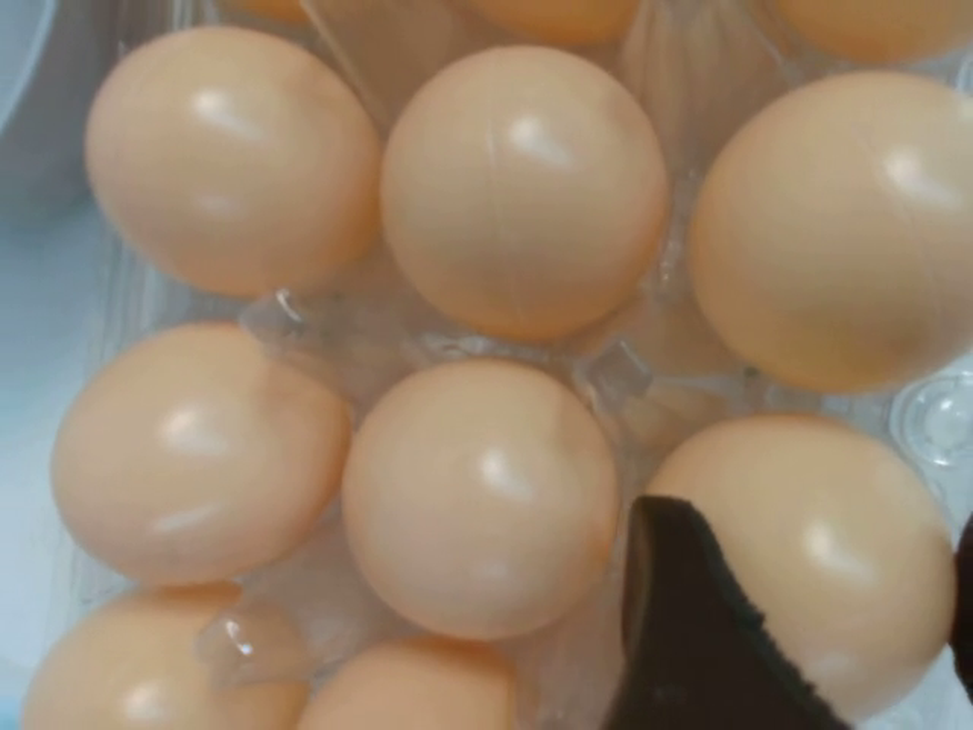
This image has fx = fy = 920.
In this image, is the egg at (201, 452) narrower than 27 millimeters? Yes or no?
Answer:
No
